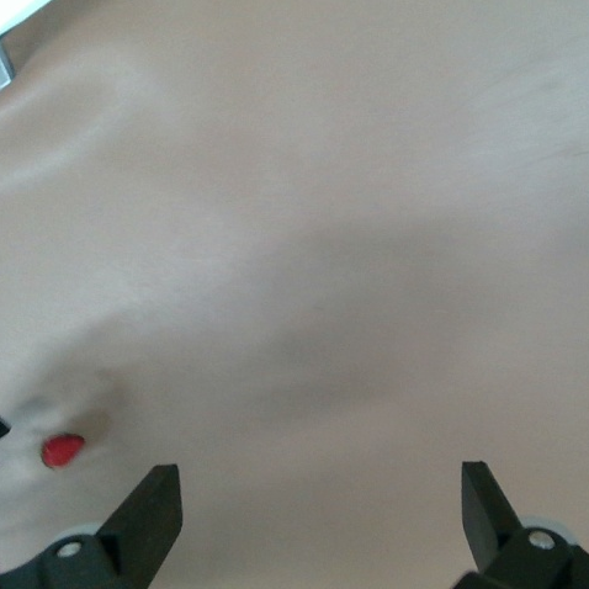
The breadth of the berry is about 3.9cm.
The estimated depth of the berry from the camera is 47.8cm.
